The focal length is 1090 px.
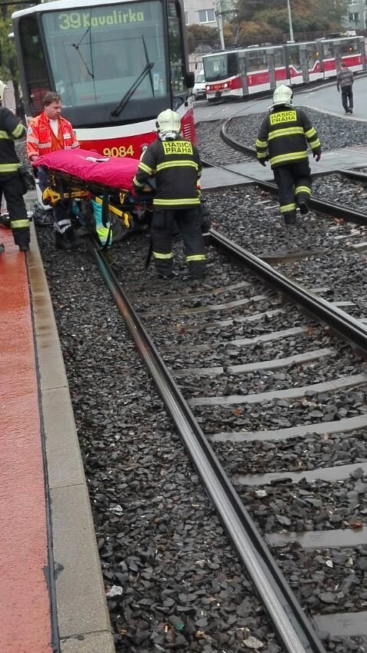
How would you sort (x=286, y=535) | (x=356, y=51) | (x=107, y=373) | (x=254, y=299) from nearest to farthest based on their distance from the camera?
(x=286, y=535) → (x=107, y=373) → (x=254, y=299) → (x=356, y=51)

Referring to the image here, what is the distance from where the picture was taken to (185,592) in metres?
4.31

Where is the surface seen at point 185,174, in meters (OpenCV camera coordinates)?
(0.01, -1.54, 11.06)

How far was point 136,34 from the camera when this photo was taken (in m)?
15.4

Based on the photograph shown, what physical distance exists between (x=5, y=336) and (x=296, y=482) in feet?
11.7

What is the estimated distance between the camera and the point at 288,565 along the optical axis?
4.54 meters

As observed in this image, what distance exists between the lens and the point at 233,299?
10.3 metres

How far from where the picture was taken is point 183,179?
11.0 m

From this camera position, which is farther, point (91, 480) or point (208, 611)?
point (91, 480)

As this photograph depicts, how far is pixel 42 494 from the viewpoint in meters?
4.91

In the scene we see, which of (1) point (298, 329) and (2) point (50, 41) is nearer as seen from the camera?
(1) point (298, 329)

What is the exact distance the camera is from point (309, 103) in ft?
152

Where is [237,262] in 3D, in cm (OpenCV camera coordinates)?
(59, -71, 1208)

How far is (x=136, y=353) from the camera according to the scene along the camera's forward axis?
858cm

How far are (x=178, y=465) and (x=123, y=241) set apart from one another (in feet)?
31.0

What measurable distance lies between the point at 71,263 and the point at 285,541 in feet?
30.2

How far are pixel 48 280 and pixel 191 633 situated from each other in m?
8.79

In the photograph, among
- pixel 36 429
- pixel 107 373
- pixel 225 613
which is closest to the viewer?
pixel 225 613

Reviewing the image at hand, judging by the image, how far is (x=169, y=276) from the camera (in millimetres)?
11605

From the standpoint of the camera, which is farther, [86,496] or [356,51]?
[356,51]

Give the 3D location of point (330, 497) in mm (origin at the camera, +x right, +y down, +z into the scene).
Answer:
(706, 824, 5243)

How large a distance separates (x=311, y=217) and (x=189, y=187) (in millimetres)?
4105

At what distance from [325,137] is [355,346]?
71.0 ft
